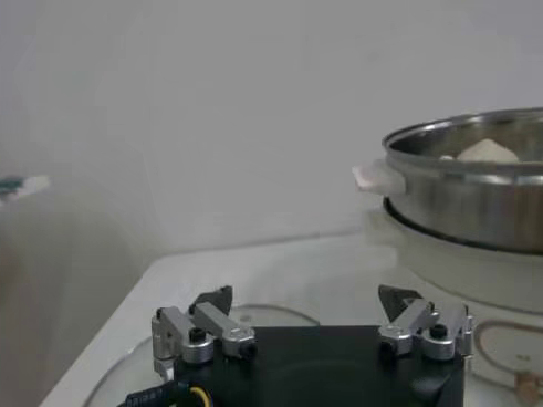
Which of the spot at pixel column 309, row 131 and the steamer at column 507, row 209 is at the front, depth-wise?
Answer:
steamer at column 507, row 209
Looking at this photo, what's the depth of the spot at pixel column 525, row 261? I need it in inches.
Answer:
10.4
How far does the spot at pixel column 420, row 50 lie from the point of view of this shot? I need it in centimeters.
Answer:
60.9
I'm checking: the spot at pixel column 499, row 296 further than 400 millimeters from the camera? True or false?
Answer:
False
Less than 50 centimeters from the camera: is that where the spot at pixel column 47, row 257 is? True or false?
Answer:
False
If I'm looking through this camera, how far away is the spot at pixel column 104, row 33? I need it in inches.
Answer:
25.4
